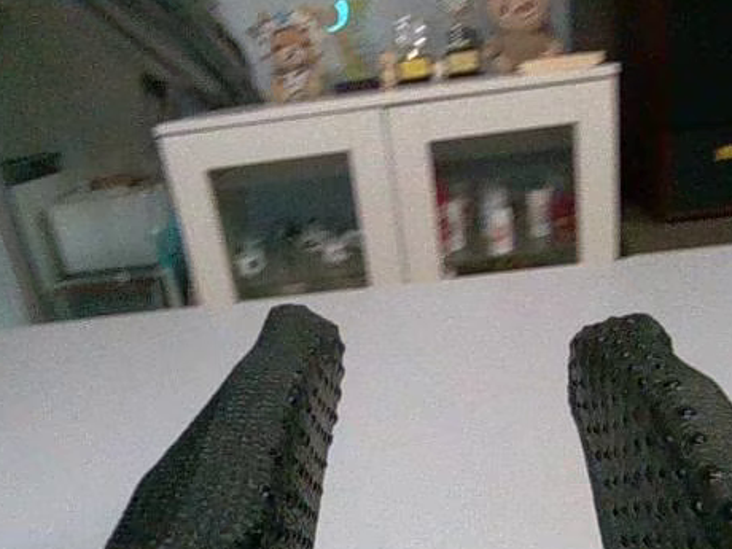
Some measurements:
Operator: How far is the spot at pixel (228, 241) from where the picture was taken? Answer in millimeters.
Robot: ~1120 mm
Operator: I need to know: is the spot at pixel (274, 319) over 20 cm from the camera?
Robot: no
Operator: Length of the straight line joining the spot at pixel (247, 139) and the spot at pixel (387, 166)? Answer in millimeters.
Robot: ~223 mm
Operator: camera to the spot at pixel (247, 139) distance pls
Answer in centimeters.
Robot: ~102.5 cm
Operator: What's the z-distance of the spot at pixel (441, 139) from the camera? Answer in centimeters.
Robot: ~100.4 cm
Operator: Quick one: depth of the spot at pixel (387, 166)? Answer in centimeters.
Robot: ~102.0 cm
